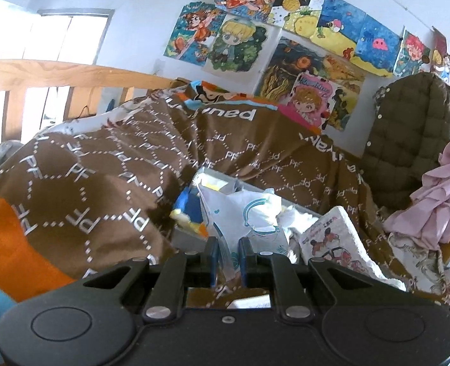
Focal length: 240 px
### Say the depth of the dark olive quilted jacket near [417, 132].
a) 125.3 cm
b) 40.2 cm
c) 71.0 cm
c

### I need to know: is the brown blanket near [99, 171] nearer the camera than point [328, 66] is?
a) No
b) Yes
b

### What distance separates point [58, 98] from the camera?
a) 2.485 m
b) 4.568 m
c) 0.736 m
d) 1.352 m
d

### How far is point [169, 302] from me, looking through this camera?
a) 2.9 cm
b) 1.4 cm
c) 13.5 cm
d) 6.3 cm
d

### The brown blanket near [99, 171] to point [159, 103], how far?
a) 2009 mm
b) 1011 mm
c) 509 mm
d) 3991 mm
c

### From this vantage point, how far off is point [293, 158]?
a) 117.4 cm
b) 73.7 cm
b

